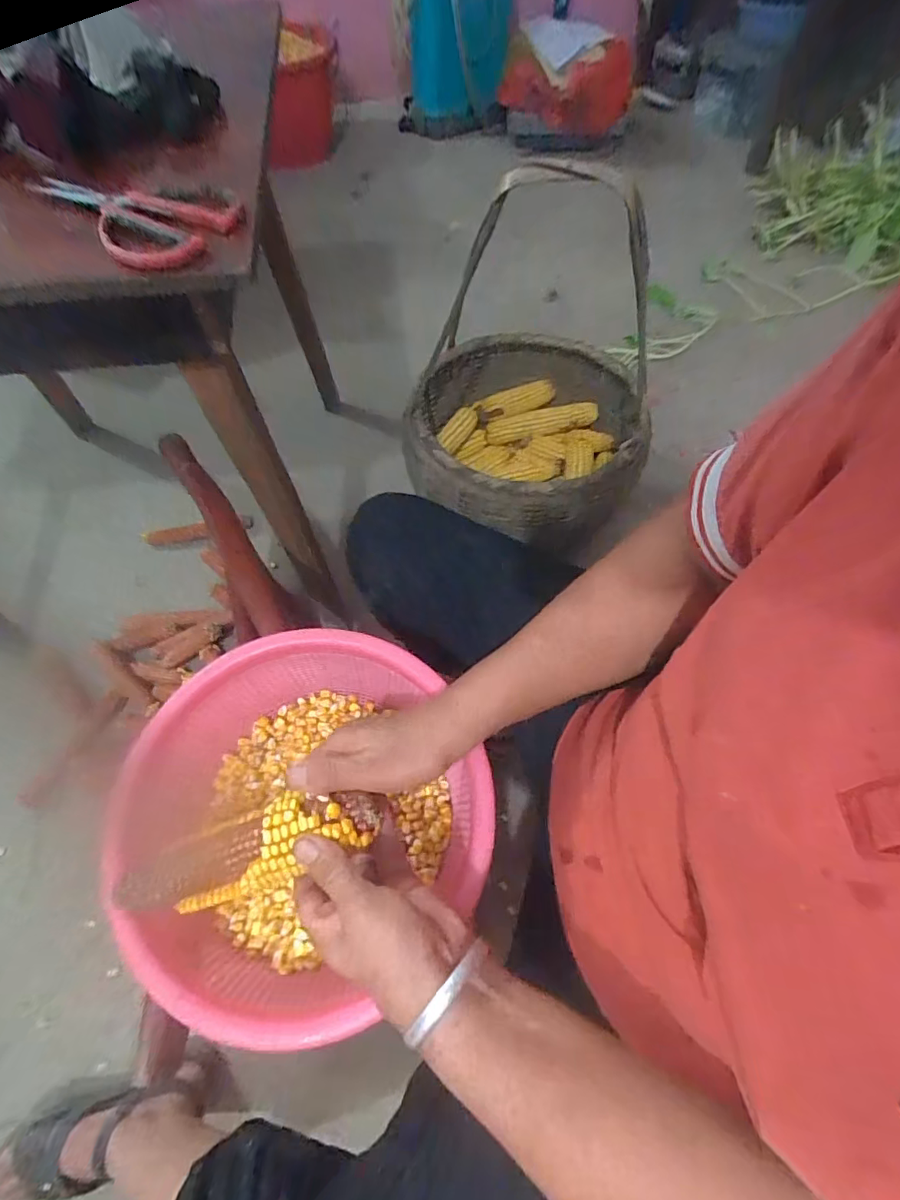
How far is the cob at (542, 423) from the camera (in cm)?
102.3
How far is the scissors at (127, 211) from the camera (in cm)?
39.4
